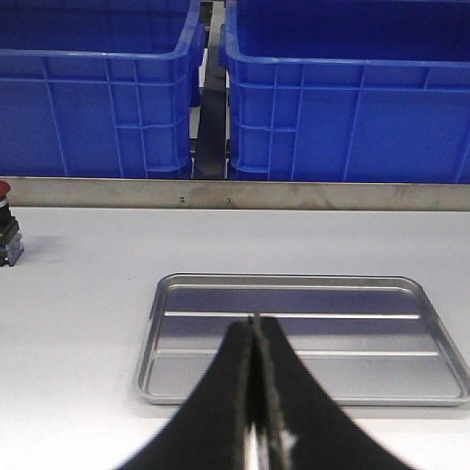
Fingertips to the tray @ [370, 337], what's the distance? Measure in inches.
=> 11.5 in
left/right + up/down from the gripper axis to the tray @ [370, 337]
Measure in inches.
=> right 3.8 in and down 5.9 in
